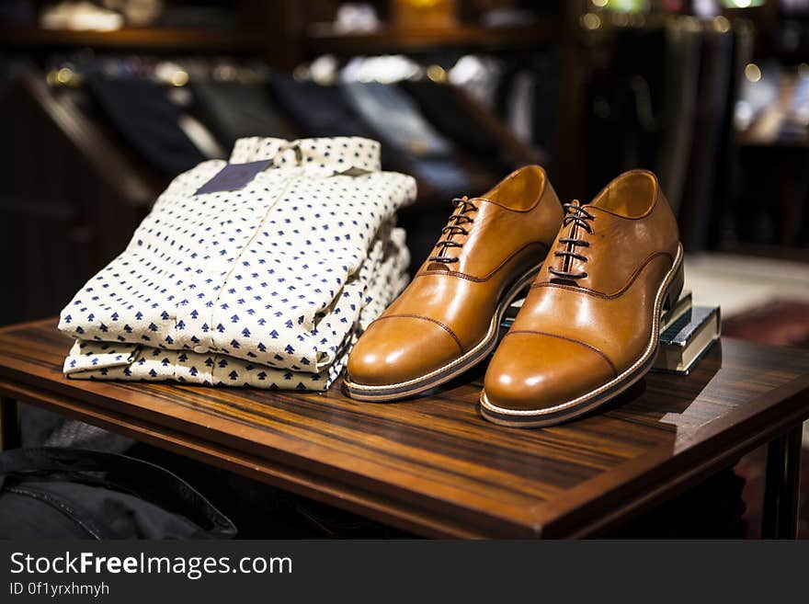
the brown leather shoe at pixel column 589, row 308 how wide
Answer in a sentence.
The brown leather shoe at pixel column 589, row 308 is roughly 0.11 m across.
the pair of brown leather shoe at pixel column 557, row 314 how wide
Answer in a sentence.
The pair of brown leather shoe at pixel column 557, row 314 is roughly 0.20 m across.
Quick one: depth of the shoe toe cap at pixel column 542, row 372? Answer in a sentence.
Relative to the camera, the shoe toe cap at pixel column 542, row 372 sits at a depth of 1.19 m.
How far does the pair of brown leather shoe at pixel column 557, row 314 extend at its longest? Answer in a sentence.
From one end to the other, the pair of brown leather shoe at pixel column 557, row 314 is roughly 0.30 m.
